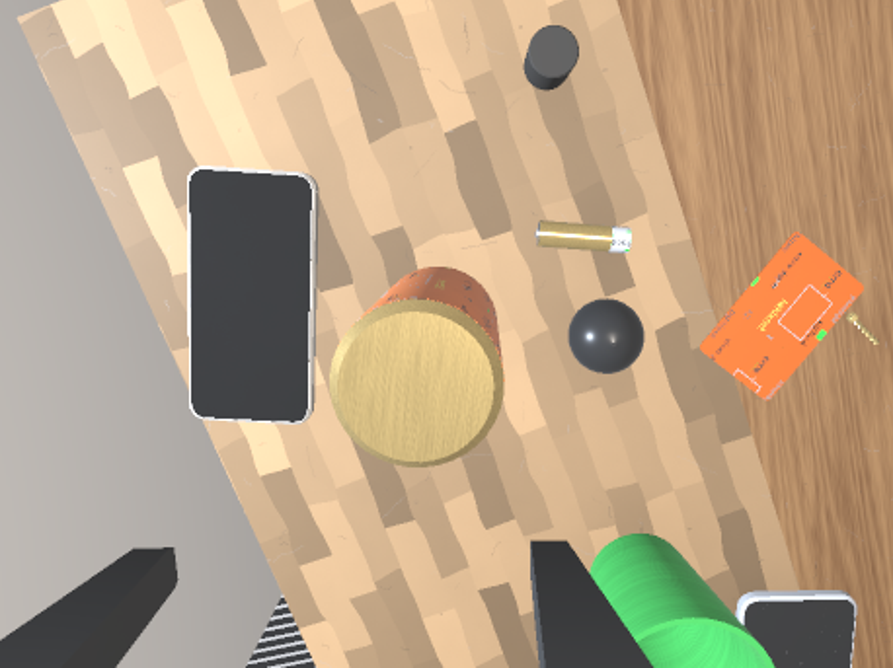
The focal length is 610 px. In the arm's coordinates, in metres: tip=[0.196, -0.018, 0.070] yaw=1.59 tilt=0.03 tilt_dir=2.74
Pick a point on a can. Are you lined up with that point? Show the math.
Can: at (422, 371)
Spot straight below the gripper: (412, 395)
Offset right in the image ~ 0.003 m
Offset up in the image ~ 0.009 m
Image right, in the arm's axes = (cos(yaw), sin(yaw)) = (cos(1.59), sin(1.59)) = (-0.019, 1.000)
Image up, in the arm's axes = (-sin(yaw), cos(yaw)) = (-1.000, -0.019)
Move = offset right * image right + offset up * image up = 0.003 * (-0.019, 1.000) + 0.009 * (-1.000, -0.019) = (-0.009, 0.003) m
Target = tip + move = (0.196, -0.018) + (-0.009, 0.003) = (0.187, -0.015) m
Distance to move = sqrt((-0.009)**2 + 0.003**2) = 0.009 m
Lined up (within 0.02 m)? 0.009 < 0.02, so yes
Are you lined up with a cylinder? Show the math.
Cylinder: at (550, 57)
Spot straight below the gripper: (412, 395)
Offset right in the image ~ 0.060 m
Offset up in the image ~ 0.139 m
Image right, in the arm's axes = (cos(yaw), sin(yaw)) = (cos(1.59), sin(1.59)) = (-0.019, 1.000)
Image up, in the arm's axes = (-sin(yaw), cos(yaw)) = (-1.000, -0.019)
Move = offset right * image right + offset up * image up = 0.060 * (-0.019, 1.000) + 0.139 * (-1.000, -0.019) = (-0.140, 0.057) m
Target = tip + move = (0.196, -0.018) + (-0.140, 0.057) = (0.056, 0.039) m
Distance to move = sqrt((-0.140)**2 + 0.057**2) = 0.151 m
Lined up (within 0.02 m)? 0.151 >= 0.02, so no
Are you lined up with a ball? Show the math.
Ball: at (605, 335)
Spot straight below the gripper: (412, 395)
Offset right in the image ~ 0.088 m
Offset up in the image ~ 0.003 m
Image right, in the arm's axes = (cos(yaw), sin(yaw)) = (cos(1.59), sin(1.59)) = (-0.019, 1.000)
Image up, in the arm's axes = (-sin(yaw), cos(yaw)) = (-1.000, -0.019)
Move = offset right * image right + offset up * image up = 0.088 * (-0.019, 1.000) + 0.003 * (-1.000, -0.019) = (-0.005, 0.088) m
Target = tip + move = (0.196, -0.018) + (-0.005, 0.088) = (0.191, 0.070) m
Distance to move = sqrt((-0.005)**2 + 0.088**2) = 0.088 m
Lined up (within 0.02 m)? 0.088 >= 0.02, so no
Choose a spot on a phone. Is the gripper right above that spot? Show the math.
Phone: at (252, 295)
Spot straight below the gripper: (412, 395)
Offset right in the image ~ -0.100 m
Offset up in the image ~ 0.022 m
Image right, in the arm's axes = (cos(yaw), sin(yaw)) = (cos(1.59), sin(1.59)) = (-0.019, 1.000)
Image up, in the arm's axes = (-sin(yaw), cos(yaw)) = (-1.000, -0.019)
Move = offset right * image right + offset up * image up = -0.100 * (-0.019, 1.000) + 0.022 * (-1.000, -0.019) = (-0.020, -0.100) m
Target = tip + move = (0.196, -0.018) + (-0.020, -0.100) = (0.176, -0.118) m
Distance to move = sqrt((-0.020)**2 + (-0.100)**2) = 0.102 m
Lined up (within 0.02 m)? 0.102 >= 0.02, so no
